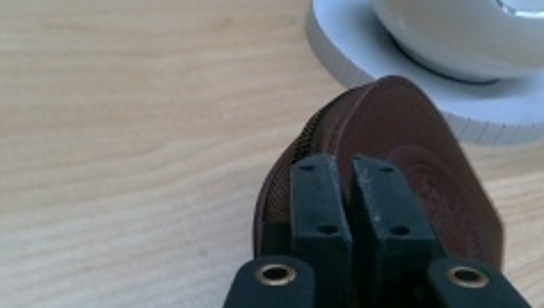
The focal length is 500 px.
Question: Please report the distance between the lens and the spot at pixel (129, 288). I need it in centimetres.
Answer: 16.2

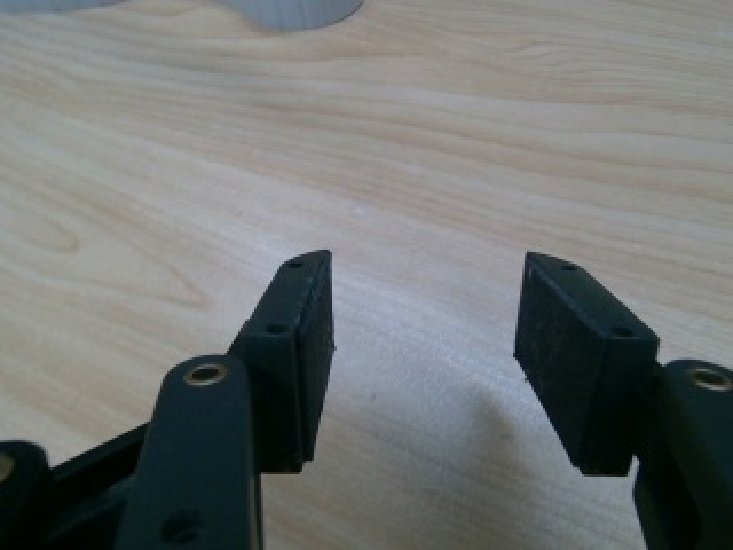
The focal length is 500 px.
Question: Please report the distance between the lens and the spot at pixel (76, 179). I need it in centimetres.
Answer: 17.0

